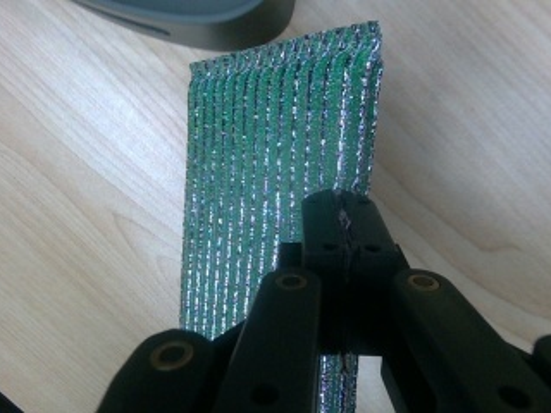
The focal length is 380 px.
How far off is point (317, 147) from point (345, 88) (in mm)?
21

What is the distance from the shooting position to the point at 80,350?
0.209 metres

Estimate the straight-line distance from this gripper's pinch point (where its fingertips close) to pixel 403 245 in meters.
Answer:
0.084

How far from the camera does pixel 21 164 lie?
0.197m

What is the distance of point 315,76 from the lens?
0.387 ft

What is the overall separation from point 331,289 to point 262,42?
133 mm

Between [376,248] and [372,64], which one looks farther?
[372,64]

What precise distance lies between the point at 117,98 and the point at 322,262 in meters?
0.152

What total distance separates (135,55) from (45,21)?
1.83 inches

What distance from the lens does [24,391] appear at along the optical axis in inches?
8.57

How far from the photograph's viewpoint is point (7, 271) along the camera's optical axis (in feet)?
0.679

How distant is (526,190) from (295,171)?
11.7 centimetres

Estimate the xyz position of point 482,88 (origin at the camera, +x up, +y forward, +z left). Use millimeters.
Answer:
(54, 164, -94)

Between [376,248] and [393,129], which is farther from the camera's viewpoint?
[393,129]

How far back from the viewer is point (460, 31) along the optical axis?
0.530ft

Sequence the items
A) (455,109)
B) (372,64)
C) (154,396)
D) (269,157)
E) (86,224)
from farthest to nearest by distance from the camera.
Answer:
1. (86,224)
2. (455,109)
3. (269,157)
4. (372,64)
5. (154,396)

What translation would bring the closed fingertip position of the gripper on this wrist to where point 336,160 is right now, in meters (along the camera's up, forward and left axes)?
(0.021, 0.005, -0.004)

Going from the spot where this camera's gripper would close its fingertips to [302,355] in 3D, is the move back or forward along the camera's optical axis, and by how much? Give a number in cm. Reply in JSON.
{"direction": "back", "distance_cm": 5.7}

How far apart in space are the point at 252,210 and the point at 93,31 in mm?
120

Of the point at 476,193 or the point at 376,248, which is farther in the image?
the point at 476,193

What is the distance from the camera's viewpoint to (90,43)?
7.24 inches

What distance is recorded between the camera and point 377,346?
0.079m

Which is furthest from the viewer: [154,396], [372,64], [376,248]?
[372,64]

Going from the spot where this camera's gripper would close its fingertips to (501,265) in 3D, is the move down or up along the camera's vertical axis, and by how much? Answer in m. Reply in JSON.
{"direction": "down", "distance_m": 0.023}

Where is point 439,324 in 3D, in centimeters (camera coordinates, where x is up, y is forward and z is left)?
(-1.9, 5.9, -2.7)

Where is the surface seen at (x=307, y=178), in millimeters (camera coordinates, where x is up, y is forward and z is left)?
(10, 126, -11)

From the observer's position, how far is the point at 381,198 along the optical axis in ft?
0.583
